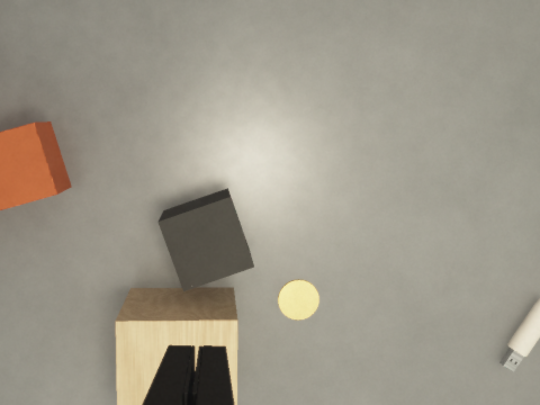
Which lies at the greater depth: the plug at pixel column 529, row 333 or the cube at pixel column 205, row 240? The plug.
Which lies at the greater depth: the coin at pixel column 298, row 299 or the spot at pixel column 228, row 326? The coin at pixel column 298, row 299.
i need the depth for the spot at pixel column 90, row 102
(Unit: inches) 14.3 inches.
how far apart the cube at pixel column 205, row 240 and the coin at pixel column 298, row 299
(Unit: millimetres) 82 millimetres.
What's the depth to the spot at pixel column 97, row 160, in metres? 0.369 metres.
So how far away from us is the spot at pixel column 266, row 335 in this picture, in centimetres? 39.3 centimetres.
